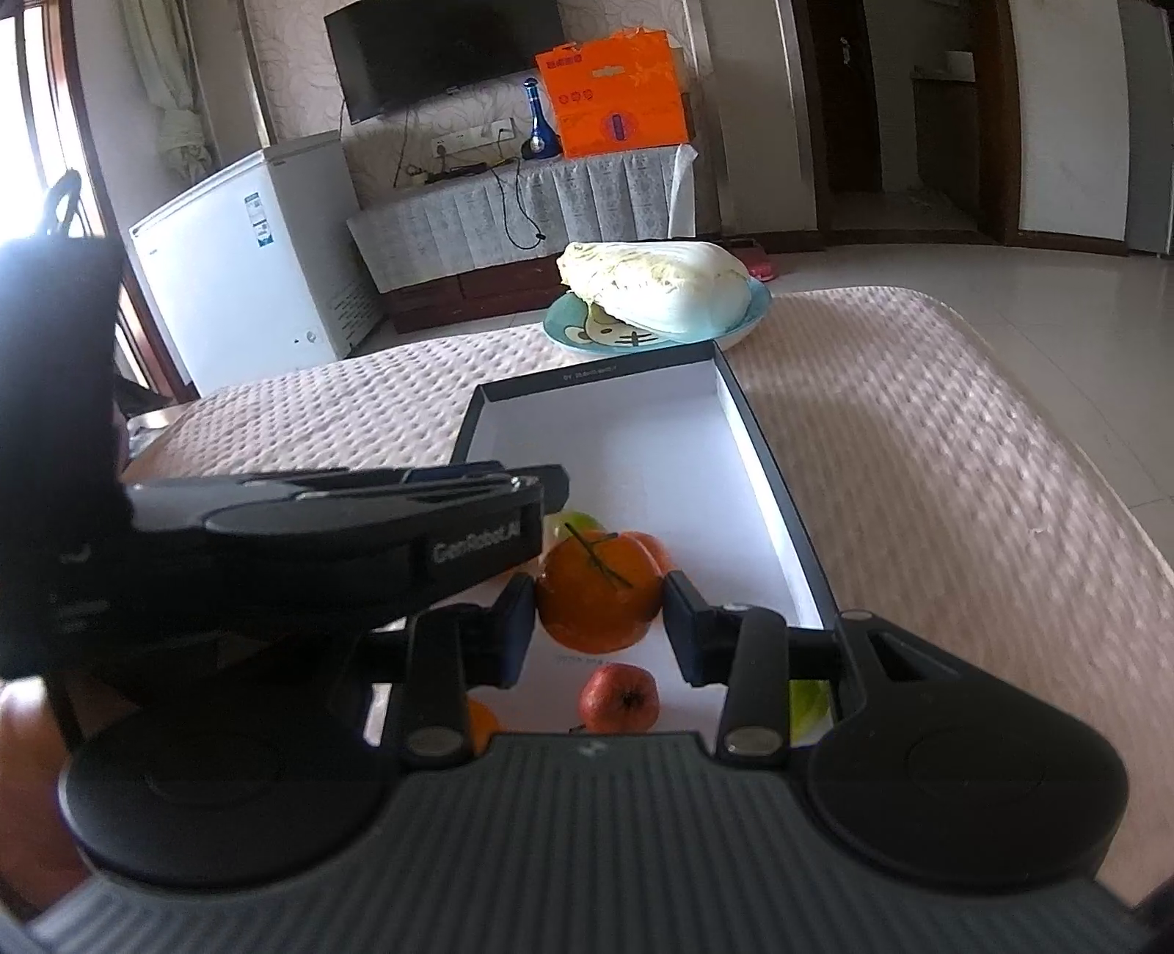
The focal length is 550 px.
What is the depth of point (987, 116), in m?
1.598
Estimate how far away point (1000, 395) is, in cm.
31.7
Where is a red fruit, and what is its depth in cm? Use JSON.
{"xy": [621, 698], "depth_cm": 18.5}
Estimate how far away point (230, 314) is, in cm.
170.8
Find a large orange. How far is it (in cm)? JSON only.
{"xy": [599, 595], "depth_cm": 12.7}
